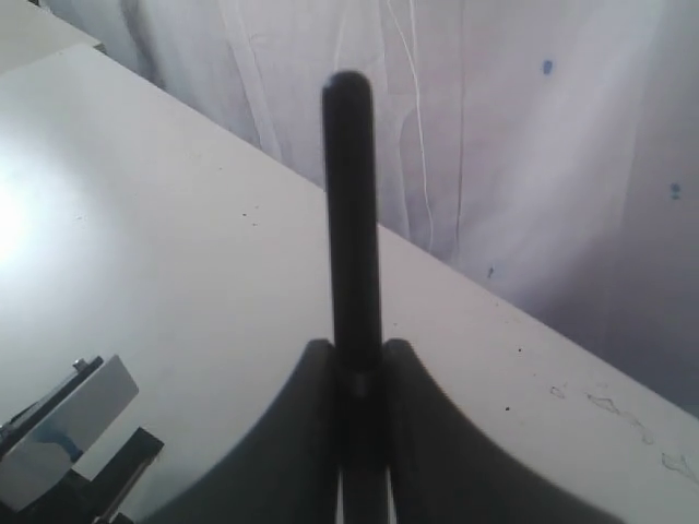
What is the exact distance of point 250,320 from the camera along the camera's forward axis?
441 millimetres

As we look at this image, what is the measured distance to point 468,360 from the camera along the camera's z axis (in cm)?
38.2

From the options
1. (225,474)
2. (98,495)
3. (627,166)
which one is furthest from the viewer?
(627,166)

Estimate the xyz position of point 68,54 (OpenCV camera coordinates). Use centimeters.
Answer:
(-50.7, -33.5, 98.5)

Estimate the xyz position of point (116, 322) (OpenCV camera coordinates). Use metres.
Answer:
(-0.197, 0.071, 0.461)

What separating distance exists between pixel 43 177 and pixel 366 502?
0.686 meters

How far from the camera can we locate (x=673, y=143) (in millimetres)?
328

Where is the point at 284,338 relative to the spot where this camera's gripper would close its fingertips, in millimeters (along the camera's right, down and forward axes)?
(-51, 45, 301)

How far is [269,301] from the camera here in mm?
454

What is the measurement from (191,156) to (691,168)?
1.688 ft

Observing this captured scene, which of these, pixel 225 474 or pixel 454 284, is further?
pixel 454 284

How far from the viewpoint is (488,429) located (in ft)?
1.125

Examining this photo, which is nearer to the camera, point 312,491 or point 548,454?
point 312,491

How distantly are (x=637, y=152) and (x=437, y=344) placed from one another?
186 mm

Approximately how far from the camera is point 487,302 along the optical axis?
1.374 ft

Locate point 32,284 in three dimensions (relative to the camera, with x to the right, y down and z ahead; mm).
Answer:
(-299, 43, 515)

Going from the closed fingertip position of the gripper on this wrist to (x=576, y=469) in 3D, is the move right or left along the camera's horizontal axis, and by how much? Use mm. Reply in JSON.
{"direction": "right", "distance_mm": 132}

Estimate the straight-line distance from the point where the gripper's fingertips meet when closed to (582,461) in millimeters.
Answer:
262

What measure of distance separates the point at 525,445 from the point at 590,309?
0.551ft

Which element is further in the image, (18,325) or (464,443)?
(18,325)

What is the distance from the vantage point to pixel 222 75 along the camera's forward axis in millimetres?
906

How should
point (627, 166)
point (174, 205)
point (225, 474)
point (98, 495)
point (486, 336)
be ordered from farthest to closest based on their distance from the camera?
point (174, 205)
point (486, 336)
point (627, 166)
point (98, 495)
point (225, 474)

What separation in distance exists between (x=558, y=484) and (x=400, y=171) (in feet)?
1.270

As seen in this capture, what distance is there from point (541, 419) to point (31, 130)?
0.759m

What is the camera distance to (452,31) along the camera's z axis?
447 millimetres

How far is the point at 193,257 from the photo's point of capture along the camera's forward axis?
51.1 centimetres

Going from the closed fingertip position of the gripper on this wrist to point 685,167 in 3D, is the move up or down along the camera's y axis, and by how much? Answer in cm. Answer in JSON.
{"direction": "up", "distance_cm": 7.7}
